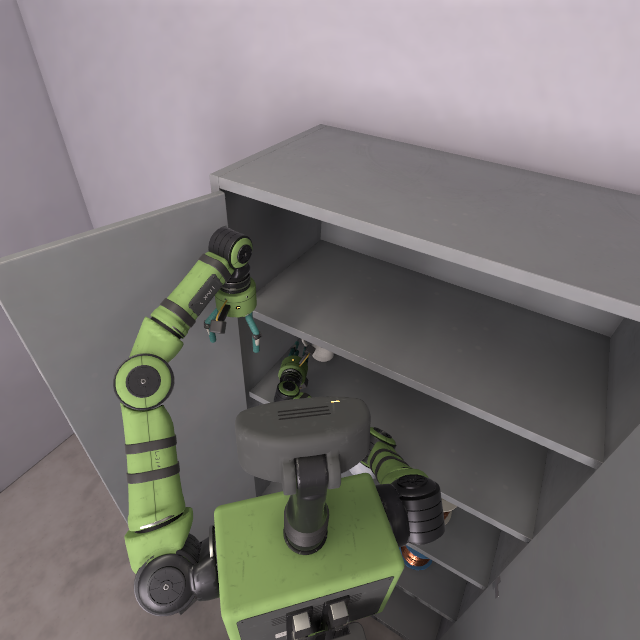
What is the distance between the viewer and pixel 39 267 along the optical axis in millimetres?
653

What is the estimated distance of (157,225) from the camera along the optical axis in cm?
76.2

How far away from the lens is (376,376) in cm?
137.3

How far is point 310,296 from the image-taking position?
1.115 m

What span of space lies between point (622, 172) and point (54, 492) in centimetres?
265.3

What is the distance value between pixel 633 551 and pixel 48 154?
2.210 meters

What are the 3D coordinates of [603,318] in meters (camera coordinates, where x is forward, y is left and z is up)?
(1.035, -0.708, 0.004)

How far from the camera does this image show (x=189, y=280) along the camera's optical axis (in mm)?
716

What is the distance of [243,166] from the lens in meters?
0.874

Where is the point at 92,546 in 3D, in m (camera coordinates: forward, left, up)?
(1.951, 1.071, -1.067)

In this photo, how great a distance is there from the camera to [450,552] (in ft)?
4.251

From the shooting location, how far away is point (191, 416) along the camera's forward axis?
43.74 inches

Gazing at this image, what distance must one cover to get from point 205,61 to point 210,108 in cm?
12.6

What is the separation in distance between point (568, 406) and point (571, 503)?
190 millimetres

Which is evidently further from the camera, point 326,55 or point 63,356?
point 326,55

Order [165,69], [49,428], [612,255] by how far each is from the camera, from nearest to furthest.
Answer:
[612,255], [165,69], [49,428]

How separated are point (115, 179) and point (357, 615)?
176.1 centimetres

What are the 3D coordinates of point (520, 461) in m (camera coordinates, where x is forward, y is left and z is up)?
(1.159, -0.561, -0.396)

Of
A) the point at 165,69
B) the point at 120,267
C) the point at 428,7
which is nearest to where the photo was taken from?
the point at 120,267

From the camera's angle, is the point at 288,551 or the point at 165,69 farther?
the point at 165,69

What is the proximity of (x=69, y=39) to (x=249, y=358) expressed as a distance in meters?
1.287

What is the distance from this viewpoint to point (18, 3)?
1463 mm

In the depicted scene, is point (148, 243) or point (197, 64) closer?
point (148, 243)
